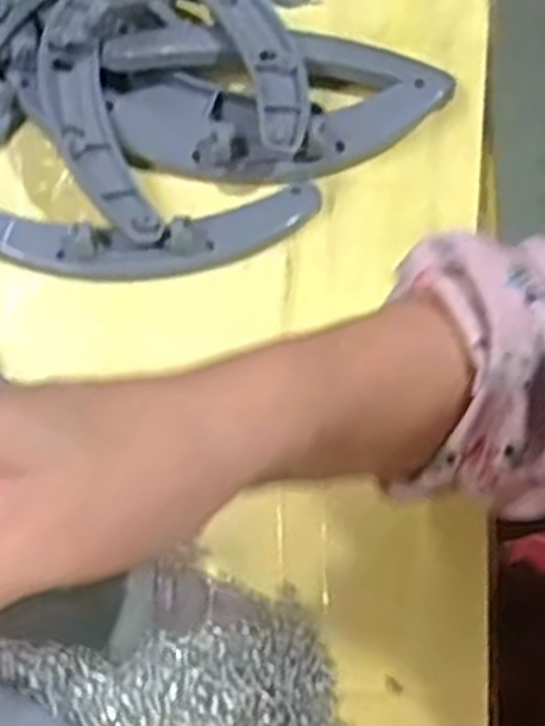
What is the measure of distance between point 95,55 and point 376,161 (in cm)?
15.1

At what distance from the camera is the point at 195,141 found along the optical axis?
20.28 inches

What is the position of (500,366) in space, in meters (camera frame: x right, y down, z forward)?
(0.070, 0.002, 0.322)

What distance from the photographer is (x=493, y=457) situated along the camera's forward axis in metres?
0.338

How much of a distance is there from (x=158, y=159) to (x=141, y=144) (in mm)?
11

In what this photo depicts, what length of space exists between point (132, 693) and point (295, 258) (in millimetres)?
220

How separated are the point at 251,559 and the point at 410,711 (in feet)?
0.277

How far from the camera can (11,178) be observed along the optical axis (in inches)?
20.42

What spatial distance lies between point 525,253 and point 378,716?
0.176 metres

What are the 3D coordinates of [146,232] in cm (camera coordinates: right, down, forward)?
(-5.9, -6.0, 48.2)

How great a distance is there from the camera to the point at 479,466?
0.341 metres

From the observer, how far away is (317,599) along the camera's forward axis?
1.314ft

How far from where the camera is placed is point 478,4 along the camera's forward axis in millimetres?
588

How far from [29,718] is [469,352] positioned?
20.3 cm

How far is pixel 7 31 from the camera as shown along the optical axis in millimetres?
533

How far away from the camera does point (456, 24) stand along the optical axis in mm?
578

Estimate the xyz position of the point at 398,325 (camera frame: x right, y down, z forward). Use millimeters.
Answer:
(38, -11, 319)

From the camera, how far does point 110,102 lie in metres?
0.520
